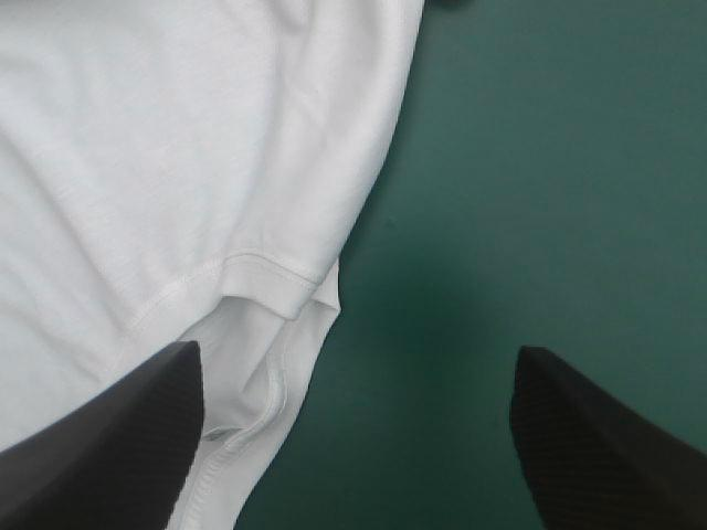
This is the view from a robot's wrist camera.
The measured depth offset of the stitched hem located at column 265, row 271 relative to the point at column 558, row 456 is 16.5 centimeters.
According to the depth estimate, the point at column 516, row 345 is 25.7 centimeters from the camera.
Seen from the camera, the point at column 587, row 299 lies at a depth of 25.5 centimeters.
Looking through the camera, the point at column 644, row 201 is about 25.4 centimeters away.
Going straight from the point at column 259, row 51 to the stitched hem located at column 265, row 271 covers 10.8 centimeters.
